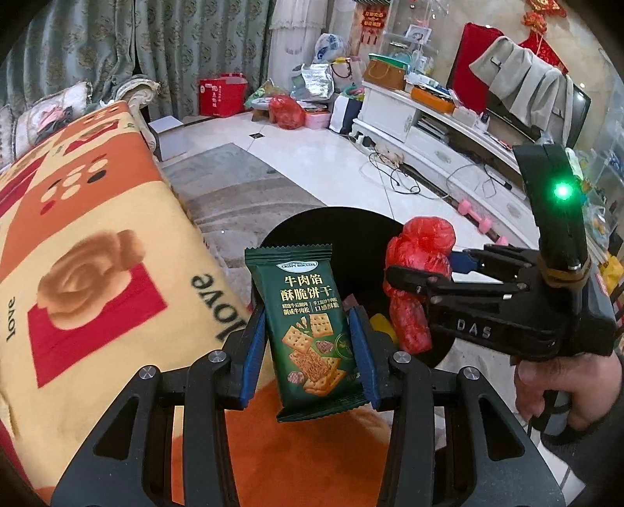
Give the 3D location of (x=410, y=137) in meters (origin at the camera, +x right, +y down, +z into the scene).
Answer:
(0.650, -0.750, 1.314)

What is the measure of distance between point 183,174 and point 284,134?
2.573ft

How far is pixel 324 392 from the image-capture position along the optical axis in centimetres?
9.4

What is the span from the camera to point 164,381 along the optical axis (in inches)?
2.47

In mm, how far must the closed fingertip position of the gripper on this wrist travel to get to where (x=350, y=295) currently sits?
254

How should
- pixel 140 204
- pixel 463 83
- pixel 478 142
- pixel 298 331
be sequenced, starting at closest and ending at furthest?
pixel 298 331 < pixel 140 204 < pixel 478 142 < pixel 463 83

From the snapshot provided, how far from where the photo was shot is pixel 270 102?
4.989ft

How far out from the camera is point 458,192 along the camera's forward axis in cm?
121.9

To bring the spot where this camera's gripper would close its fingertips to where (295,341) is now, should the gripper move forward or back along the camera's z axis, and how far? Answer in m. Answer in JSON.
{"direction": "back", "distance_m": 0.027}

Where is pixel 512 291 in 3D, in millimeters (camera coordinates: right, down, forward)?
(120, 22, 102)

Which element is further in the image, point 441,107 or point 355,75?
point 355,75

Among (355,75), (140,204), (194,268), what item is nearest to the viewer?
(194,268)

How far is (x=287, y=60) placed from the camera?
62.91 inches

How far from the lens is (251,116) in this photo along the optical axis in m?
1.732

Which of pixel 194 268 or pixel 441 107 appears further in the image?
pixel 441 107

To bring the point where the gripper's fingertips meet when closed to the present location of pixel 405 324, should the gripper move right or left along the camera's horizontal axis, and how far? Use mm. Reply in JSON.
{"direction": "right", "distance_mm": 71}

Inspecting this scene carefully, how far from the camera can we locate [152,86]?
0.767m

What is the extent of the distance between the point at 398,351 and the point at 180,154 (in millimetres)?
1534

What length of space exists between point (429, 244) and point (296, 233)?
13.7 centimetres

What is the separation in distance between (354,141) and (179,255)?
1.692 m

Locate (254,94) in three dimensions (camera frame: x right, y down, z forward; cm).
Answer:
(-46.1, -137.0, 169.6)

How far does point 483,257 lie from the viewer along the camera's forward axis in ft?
0.530

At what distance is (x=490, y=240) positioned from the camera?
1.121m

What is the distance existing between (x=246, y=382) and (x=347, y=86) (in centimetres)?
204.7

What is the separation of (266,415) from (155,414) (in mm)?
88

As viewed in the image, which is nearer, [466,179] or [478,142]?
[478,142]

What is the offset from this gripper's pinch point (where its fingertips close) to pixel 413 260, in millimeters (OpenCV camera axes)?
(82, -30, 45)
